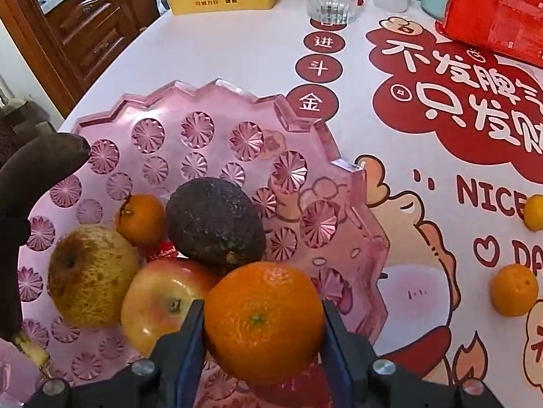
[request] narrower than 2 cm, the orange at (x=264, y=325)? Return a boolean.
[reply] false
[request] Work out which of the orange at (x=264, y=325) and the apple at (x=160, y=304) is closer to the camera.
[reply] The orange, I think.
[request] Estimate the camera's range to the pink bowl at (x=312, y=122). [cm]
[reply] Approximately 18.9 cm.
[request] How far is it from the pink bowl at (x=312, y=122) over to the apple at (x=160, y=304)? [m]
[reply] That's roughly 0.142 m.
